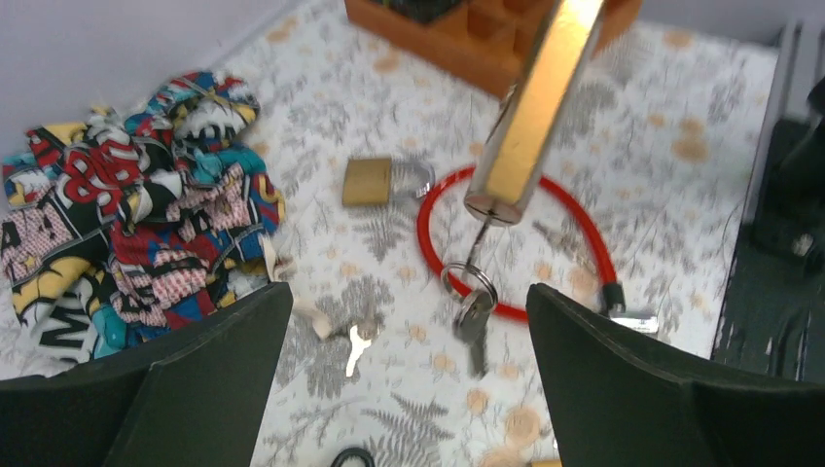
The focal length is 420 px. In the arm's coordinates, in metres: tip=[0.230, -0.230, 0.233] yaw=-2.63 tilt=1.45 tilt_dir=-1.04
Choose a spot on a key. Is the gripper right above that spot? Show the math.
Key: pixel (474, 331)
Where the gripper would land: (441, 413)
Offset right in the image ~ 0.031 m
Offset up in the image ~ 0.065 m
Image right, in the arm's axes = (cos(yaw), sin(yaw)) = (cos(-2.63), sin(-2.63)) = (-0.872, -0.490)
Image up, in the arm's axes = (-sin(yaw), cos(yaw)) = (0.490, -0.872)
Move = offset right * image right + offset up * image up = 0.031 * (-0.872, -0.490) + 0.065 * (0.490, -0.872) = (0.005, -0.072) m
New position = tip + move = (0.230, -0.230) + (0.005, -0.072) = (0.235, -0.302) m
Length of the move = sqrt(0.005**2 + (-0.072)**2) = 0.072 m
Lined up (within 0.02 m)? 0.072 >= 0.02, so no
